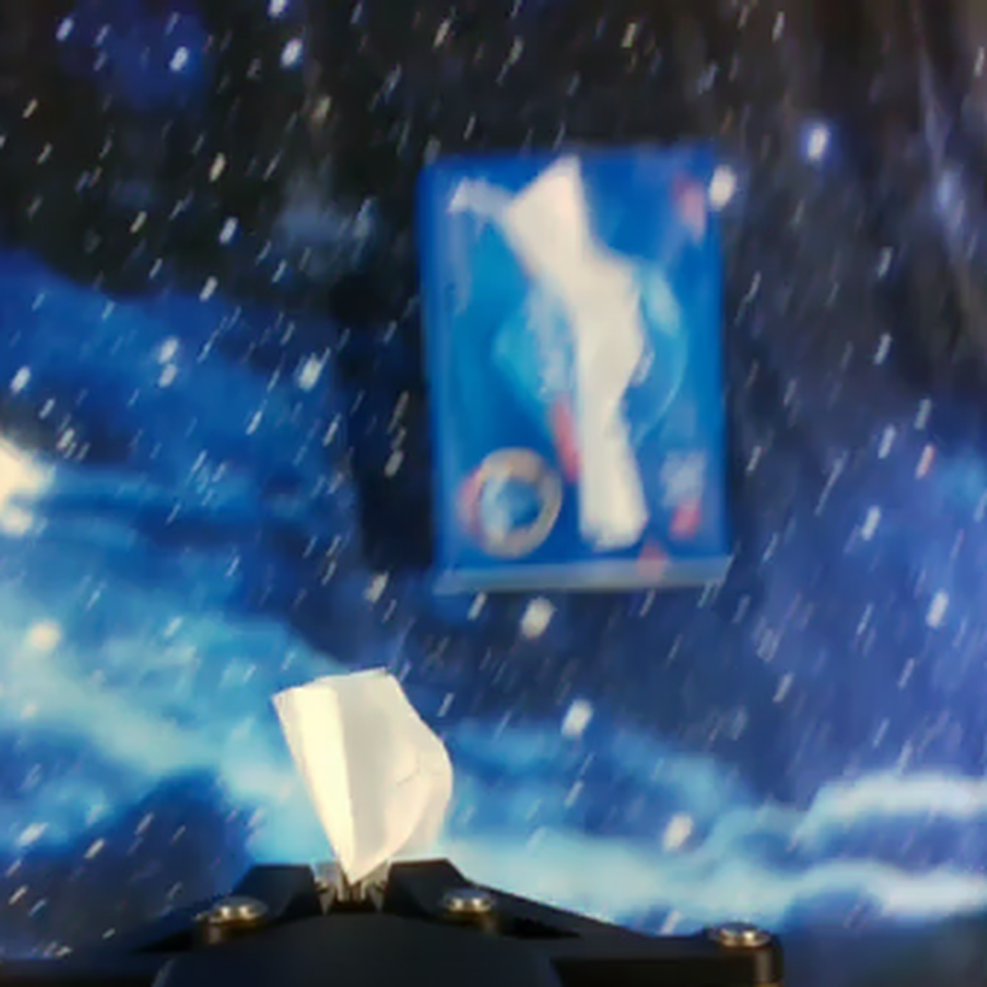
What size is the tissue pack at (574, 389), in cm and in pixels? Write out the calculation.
True size ~ 13.6 cm
Endpoints: (574, 154), (574, 586)
Size in the image = 586 - 154 = 432 px
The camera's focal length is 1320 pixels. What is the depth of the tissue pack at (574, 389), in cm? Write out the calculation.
Distance = focal length * true size / size in the image = 1320 * 13.6 / 432 = 41.6 cm
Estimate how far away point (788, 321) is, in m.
0.47
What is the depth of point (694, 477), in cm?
42.3
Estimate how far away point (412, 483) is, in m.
0.47
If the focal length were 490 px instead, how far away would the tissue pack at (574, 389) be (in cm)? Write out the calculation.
Distance = focal length * true size / size in the image = 490 * 13.6 / 432 = 15.4 cm
